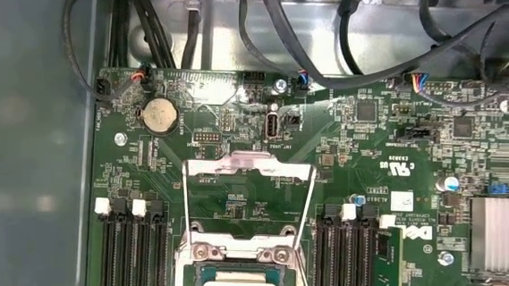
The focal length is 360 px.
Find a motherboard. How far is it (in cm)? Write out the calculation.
Position in the image: (247, 187)
Edge pixels: (89, 229), (502, 236)
Size in the image = sqrt((502 - 89)**2 + (236 - 229)**2) = 413 px
True size ~ 23.6 cm
Distance from the camera = focal length * true size / size in the image = 360 * 23.6 / 413 = 20.6 cm
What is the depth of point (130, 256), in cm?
20.6
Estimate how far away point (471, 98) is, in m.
0.211
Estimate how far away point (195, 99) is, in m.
0.213
